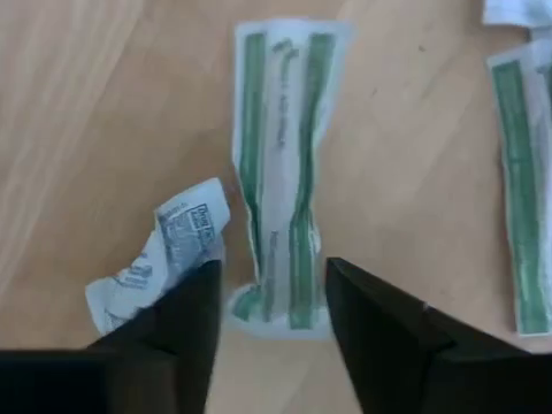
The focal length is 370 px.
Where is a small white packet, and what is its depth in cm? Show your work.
Pixel: (184, 243)
Opposite edges: (87, 300), (228, 208)
Apparent span = √((228 - 87)² + (300 - 208)²) = 168 px
Actual span ≈ 5.0 cm
Depth = focal length · actual span / apparent span = 370 · 5.0 / 168 = 11.0 cm
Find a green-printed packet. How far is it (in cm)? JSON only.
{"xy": [545, 73], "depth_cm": 10.5}
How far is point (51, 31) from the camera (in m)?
0.100
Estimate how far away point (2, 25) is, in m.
0.099
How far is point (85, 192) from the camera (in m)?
0.106
